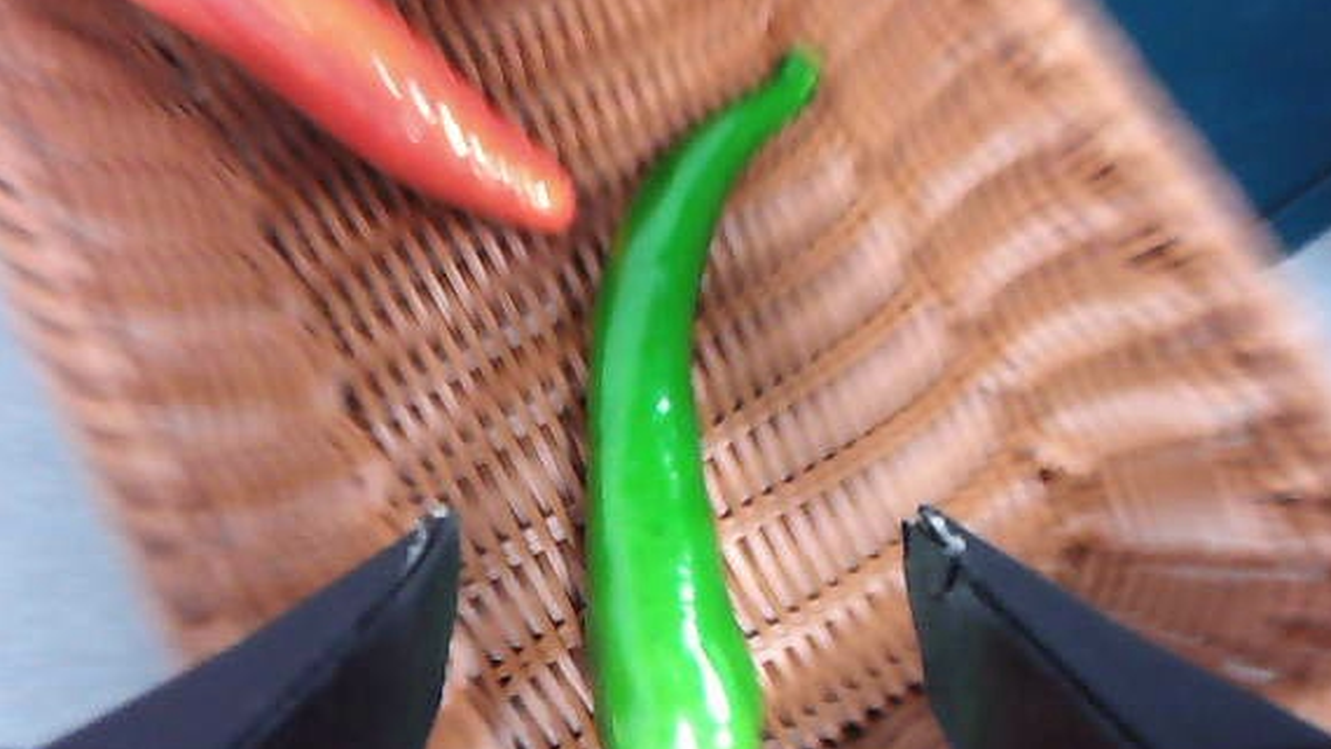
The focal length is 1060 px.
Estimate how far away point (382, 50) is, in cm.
21.9
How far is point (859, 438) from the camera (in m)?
0.241
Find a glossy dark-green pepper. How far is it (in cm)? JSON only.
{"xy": [677, 675], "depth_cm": 19.7}
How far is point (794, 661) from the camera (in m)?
0.230
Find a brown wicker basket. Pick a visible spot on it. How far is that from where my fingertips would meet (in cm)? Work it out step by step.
Where the fingertips would meet: pixel (685, 546), depth ≈ 13.3 cm
Brown wicker basket: pixel (992, 305), depth ≈ 23.6 cm
Ahead = object depth - fingertip depth = 23.6 - 13.3 = 10.3 cm
Right of the fingertips ≈ 6.8 cm
Down from the fingertips ≈ -3.3 cm
Total distance = √(ahead² + right² + down²) = √(10.3² + 6.8² + (-3.3)²) = 12.8 cm
